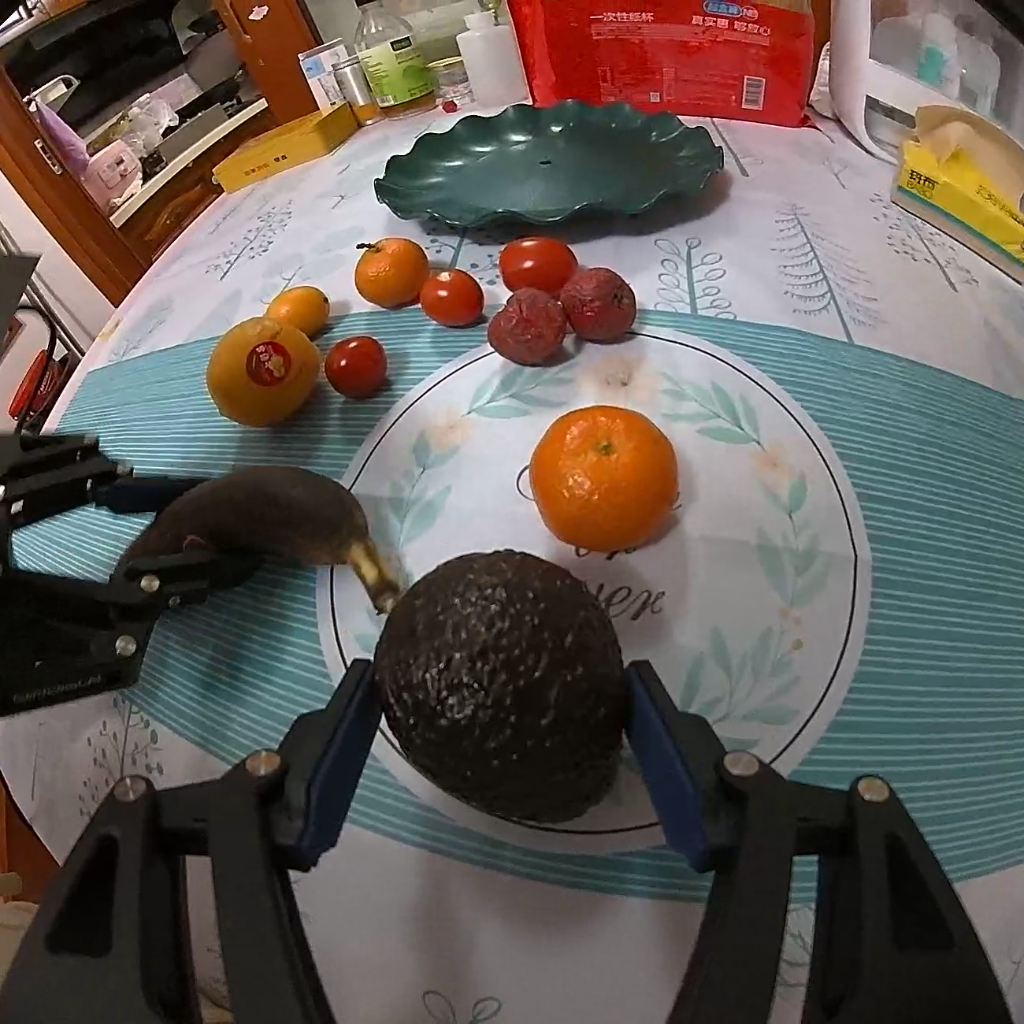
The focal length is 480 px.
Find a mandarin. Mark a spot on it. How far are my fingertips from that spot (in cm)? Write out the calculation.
Where the fingertips would meet: at (504, 674), depth ≈ 12.9 cm
Mandarin: at (602, 476), depth ≈ 12.9 cm
Forward = object depth - fingertip depth = 12.9 - 12.9 = 0.0 cm
Right of the fingertips ≈ 2.7 cm
Down from the fingertips ≈ -5.4 cm
Total distance = √(forward² + right² + down²) = √(0.0² + 2.7² + (-5.4)²) = 6.0 cm
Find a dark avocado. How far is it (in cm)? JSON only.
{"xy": [499, 630], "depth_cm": 9.7}
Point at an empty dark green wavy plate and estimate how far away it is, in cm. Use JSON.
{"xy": [545, 165], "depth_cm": 26.2}
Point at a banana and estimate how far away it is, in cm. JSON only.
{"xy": [261, 504], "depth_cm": 15.9}
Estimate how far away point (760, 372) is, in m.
0.170
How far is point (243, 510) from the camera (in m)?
0.159
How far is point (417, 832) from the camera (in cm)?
13.1
